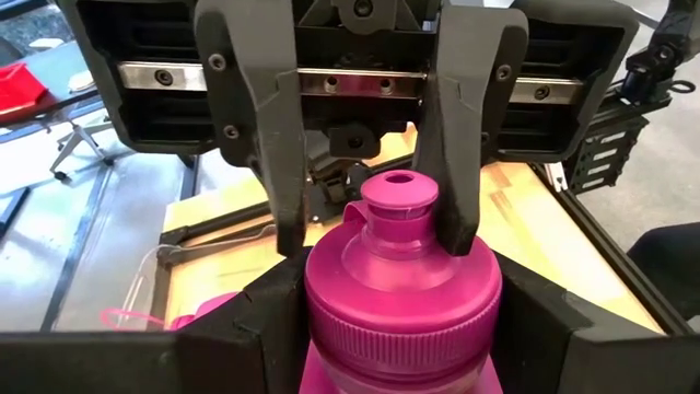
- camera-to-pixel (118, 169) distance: 2.5 m
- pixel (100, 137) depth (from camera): 2.8 m
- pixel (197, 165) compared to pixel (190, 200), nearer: pixel (190, 200)
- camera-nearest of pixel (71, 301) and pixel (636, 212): pixel (636, 212)
